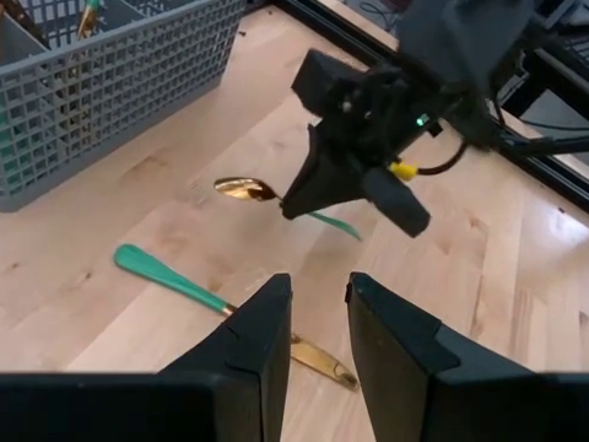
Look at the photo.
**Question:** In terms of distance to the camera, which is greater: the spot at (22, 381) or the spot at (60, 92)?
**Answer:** the spot at (60, 92)

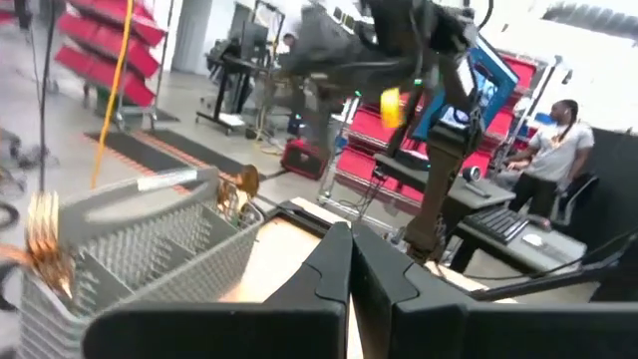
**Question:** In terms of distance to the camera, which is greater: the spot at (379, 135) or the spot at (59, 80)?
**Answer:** the spot at (59, 80)

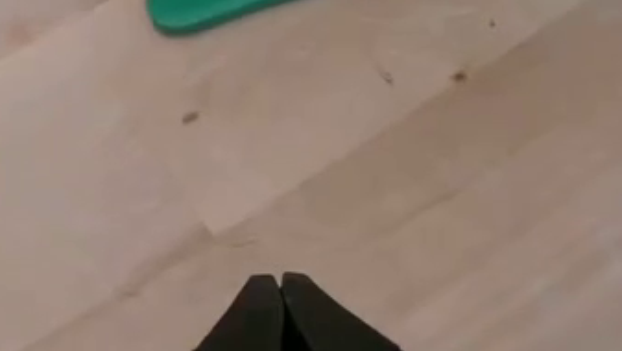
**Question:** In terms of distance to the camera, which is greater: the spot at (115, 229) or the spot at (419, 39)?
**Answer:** the spot at (419, 39)

